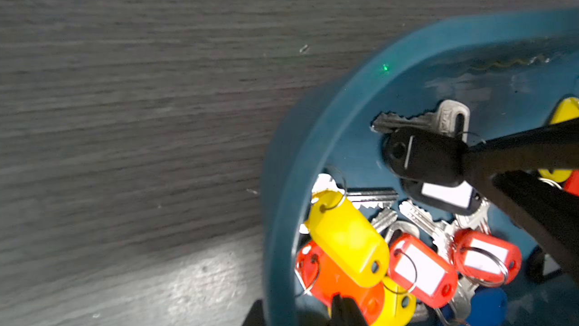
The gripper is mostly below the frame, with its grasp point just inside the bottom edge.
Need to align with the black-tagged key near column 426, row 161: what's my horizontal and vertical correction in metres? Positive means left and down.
[-0.053, -0.028]
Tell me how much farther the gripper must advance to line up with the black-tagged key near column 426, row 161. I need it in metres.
0.045
